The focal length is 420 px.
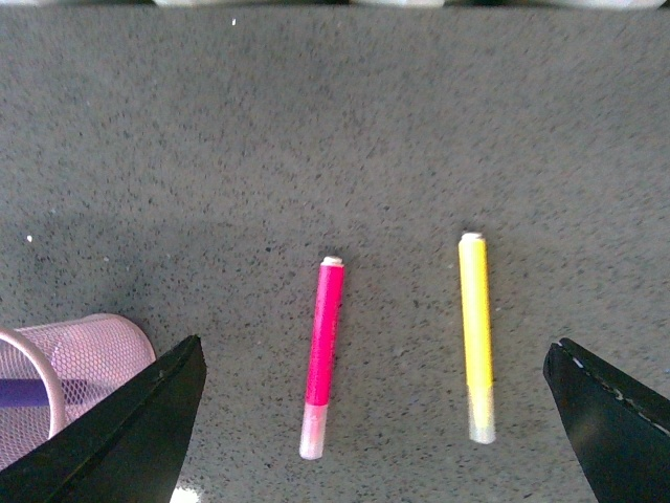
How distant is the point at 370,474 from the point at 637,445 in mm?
235

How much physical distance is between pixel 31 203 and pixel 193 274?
0.14m

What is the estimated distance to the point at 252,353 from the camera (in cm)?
29.1

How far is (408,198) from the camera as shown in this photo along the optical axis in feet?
0.93

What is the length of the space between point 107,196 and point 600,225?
1.136 ft

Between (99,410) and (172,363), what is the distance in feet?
0.05

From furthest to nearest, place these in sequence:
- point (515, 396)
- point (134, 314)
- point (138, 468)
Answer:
point (134, 314) > point (515, 396) > point (138, 468)

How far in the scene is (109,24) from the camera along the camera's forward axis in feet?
1.05

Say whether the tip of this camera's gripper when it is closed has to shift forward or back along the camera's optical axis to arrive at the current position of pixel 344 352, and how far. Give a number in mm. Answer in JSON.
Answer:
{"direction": "forward", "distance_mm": 183}

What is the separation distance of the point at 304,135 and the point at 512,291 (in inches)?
6.99

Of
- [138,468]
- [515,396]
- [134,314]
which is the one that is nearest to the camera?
[138,468]

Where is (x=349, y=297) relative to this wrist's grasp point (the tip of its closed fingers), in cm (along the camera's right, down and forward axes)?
(0.2, 0.5, 18.5)

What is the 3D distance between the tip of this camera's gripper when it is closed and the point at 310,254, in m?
0.19

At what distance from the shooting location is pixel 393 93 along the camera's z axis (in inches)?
11.44

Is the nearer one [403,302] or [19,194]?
[403,302]

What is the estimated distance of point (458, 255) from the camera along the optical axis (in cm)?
27.8

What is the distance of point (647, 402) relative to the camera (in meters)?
0.07

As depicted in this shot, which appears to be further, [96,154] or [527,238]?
[96,154]

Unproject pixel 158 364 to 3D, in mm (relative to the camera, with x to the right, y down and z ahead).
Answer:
(-37, 22, 87)

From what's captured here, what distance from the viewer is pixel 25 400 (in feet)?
0.73

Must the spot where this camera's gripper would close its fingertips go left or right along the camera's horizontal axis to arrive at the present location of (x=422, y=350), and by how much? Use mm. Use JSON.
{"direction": "right", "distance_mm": 50}

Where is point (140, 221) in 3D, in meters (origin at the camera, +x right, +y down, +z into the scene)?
(-0.143, -0.026, 0.306)

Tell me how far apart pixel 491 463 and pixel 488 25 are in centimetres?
29.5

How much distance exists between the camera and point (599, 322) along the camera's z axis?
0.869 feet

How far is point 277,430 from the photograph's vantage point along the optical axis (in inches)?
11.25

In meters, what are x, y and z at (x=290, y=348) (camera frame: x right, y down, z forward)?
(-0.031, 0.063, 0.288)

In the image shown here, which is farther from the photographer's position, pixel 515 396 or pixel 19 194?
pixel 19 194
